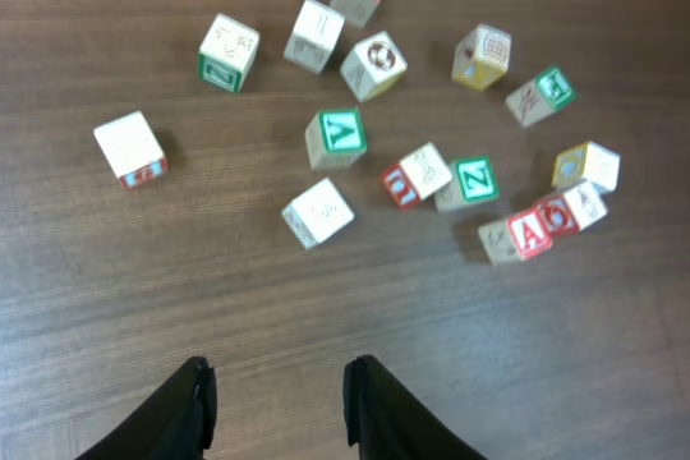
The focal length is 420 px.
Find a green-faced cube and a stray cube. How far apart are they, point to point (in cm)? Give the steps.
Green-faced cube: pixel (334, 133), depth ≈ 26.6 cm
Stray cube: pixel (229, 45), depth ≈ 26.1 cm
Difference across the image ≈ 8.6 cm
Depth difference = 26.6 - 26.1 = 0.5 cm
Straight-line distance = sqrt(difference across the image^2 + depth difference^2) = sqrt(8.6^2 + 0.5^2) = 8.6 cm
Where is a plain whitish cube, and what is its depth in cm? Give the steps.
Pixel: (317, 30)
Edges: (294, 28), (334, 45)
Apparent size = sqrt((334 - 294)^2 + (45 - 28)^2) = 43 px
Actual size ≈ 2.9 cm
Distance = focal length * actual size / apparent size = 420 * 2.9 / 43 = 28.3 cm
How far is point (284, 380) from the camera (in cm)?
26.0
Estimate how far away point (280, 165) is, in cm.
28.7
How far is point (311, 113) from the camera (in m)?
0.299
